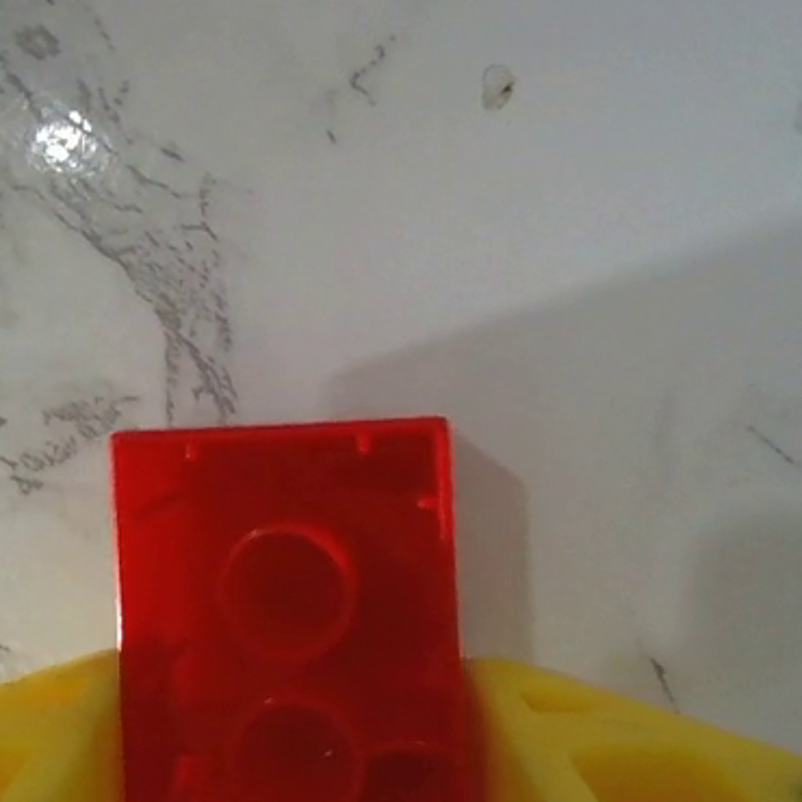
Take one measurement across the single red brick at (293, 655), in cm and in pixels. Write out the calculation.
Actual size ≈ 3.4 cm
Edge pixels: (120, 663), (460, 649)
Size in pixels = √((460 - 120)² + (663 - 649)²) = 340 px
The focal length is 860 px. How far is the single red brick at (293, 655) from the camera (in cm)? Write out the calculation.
Depth = focal length × actual size / size in pixels = 860 × 3.4 / 340 = 8.6 cm
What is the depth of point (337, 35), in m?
0.102
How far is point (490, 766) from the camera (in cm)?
7.8
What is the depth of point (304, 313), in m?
0.102
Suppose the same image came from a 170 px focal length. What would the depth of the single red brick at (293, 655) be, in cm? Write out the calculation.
Depth = focal length × actual size / size in pixels = 170 × 3.4 / 340 = 1.7 cm
